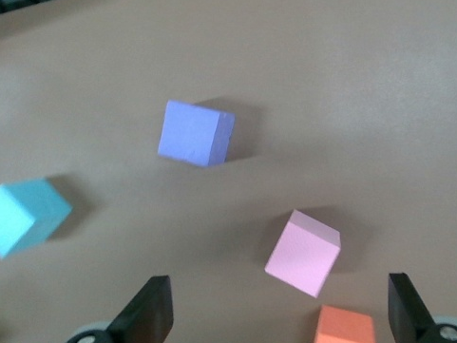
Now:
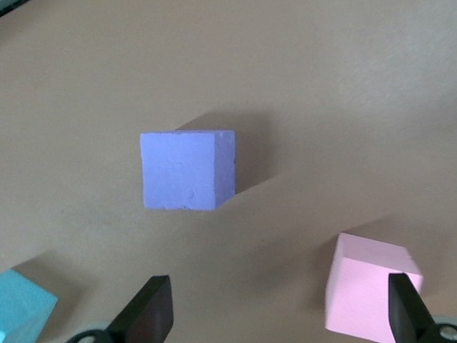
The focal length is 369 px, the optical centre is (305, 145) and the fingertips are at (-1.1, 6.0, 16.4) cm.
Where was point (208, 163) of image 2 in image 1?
[210, 133]
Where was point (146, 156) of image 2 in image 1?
[168, 117]
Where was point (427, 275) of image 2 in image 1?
[351, 256]
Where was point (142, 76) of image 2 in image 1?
[178, 58]
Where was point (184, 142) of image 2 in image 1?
[197, 114]
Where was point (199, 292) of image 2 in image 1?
[180, 229]
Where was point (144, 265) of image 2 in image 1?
[143, 199]
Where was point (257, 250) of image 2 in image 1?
[230, 207]
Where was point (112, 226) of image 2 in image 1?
[127, 164]
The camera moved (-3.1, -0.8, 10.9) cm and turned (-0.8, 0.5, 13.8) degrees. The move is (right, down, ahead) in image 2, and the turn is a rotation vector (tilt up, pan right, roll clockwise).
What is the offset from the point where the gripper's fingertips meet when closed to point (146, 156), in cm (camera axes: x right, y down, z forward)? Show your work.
Match in image 1: (168, 117)
Lens distortion: small
Without the rotation = (168, 117) rotated by (0.8, -0.5, -13.8) degrees = (161, 146)
Disparity in x = 161 - 146 = 15 px
Pixels from centre = 161 - 305 = -144 px
Depth = (focal length · move right - pixels from centre · move ahead) / disparity = (369 · (-3.1) - (-144) · 10.9) / 15 = (-1143.9 - (-1569.6)) / 15 = 425.7 / 15 = 28.4 cm
Right of the camera = (x - centre x) · depth / focal length = (146 - 305) · 28.4 / 369 = -12.2 cm
Down from the camera = (y - centre y) · depth / focal length = (156 - 145) · 28.4 / 369 = 0.8 cm
From the fingertips = (right, down, depth) - fingertips = (-12.2, 0.8, 28.4) - (-1.1, 6.0, 16.4) = (-11.1, -5.2, 12.0) cm
Is that point where the fingertips would close? no
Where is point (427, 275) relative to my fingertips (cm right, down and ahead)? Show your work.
Match in image 1: (351, 256)
Lens distortion: small
Without the rotation = (351, 256) rotated by (0.8, -0.5, -13.8) degrees = (372, 237)
Disparity in x = 372 - 427 = -55 px
Pixels from centre = 372 - 305 = 67 px
Depth = (focal length · move right - pixels from centre · move ahead) / disparity = (369 · (-3.1) - 67 · 10.9) / (-55) = (-1143.9 - 730.3) / (-55) = -1874.2 / (-55) = 34.1 cm
Right of the camera = (x - centre x) · depth / focal length = (427 - 305) · 34.1 / 369 = 11.3 cm
Down from the camera = (y - centre y) · depth / focal length = (275 - 145) · 34.1 / 369 = 12.0 cm
From the fingertips = (right, down, depth) - fingertips = (11.3, 12.0, 34.1) - (-1.1, 6.0, 16.4) = (12.4, 6.0, 17.7) cm
Is that point where the fingertips would close? no
